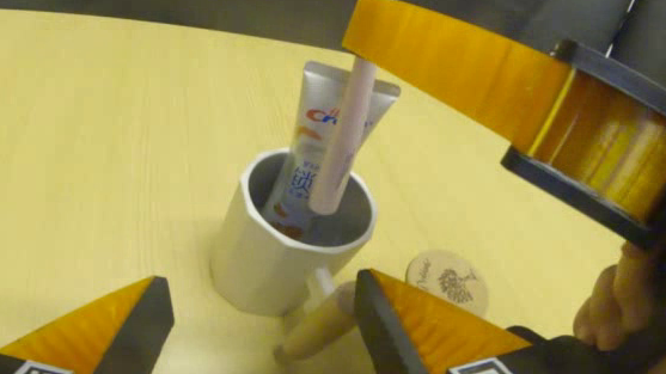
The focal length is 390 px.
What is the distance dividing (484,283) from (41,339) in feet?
1.267

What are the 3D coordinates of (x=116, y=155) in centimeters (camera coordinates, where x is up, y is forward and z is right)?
(2.6, 29.7, -19.1)

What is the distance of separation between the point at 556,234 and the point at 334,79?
1.586 feet

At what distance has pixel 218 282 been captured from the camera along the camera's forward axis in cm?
25.5

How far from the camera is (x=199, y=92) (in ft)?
1.331

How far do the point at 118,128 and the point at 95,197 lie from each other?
9.6cm

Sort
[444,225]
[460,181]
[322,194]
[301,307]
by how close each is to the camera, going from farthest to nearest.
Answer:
[460,181], [444,225], [301,307], [322,194]

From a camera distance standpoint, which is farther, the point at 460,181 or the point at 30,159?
the point at 460,181

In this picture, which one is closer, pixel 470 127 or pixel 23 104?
pixel 23 104

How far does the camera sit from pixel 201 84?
41.8 centimetres

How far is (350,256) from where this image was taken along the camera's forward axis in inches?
8.39

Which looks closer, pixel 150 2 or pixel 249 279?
pixel 249 279

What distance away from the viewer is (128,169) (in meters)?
0.294

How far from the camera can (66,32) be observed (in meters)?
0.376

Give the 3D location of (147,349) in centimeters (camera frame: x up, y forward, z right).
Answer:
(-7.2, 11.7, -6.3)

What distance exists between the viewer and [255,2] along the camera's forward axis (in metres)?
0.561

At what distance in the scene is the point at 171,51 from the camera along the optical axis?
0.440 meters

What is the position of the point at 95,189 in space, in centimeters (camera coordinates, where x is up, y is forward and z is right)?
(-1.0, 26.5, -19.0)

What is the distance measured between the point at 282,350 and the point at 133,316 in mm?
163

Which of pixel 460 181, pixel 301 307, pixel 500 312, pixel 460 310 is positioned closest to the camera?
pixel 460 310

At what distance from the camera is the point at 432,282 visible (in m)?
0.344

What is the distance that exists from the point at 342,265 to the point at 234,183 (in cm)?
16.3

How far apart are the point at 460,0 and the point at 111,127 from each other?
690 mm
